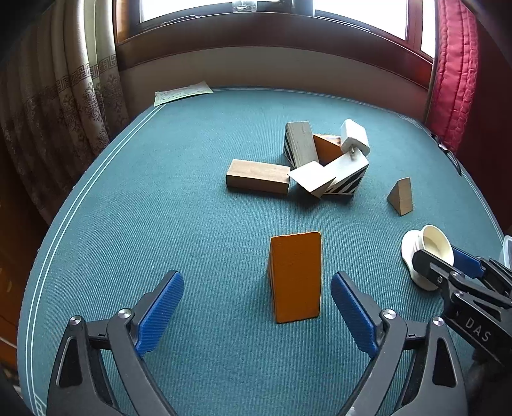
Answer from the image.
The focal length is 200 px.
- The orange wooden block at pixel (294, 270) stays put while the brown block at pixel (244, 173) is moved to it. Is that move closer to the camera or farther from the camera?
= closer
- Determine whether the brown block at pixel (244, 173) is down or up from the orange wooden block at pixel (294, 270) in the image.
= up
